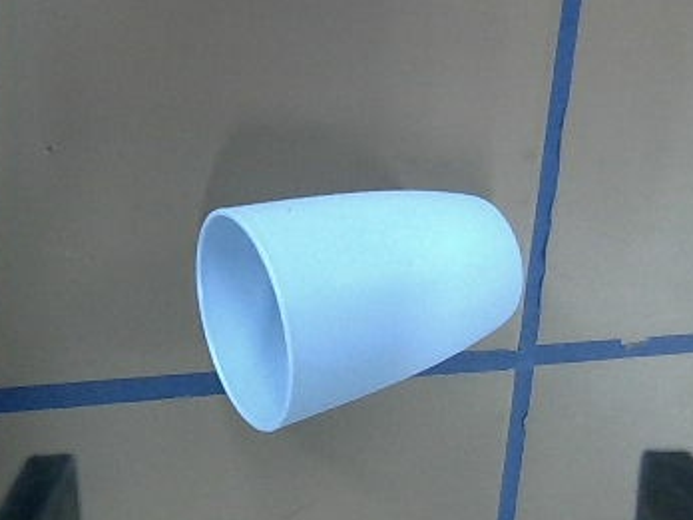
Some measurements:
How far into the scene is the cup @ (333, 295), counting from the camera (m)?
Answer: 0.298 metres
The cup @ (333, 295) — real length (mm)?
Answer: 119 millimetres
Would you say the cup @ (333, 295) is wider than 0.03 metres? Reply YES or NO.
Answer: YES
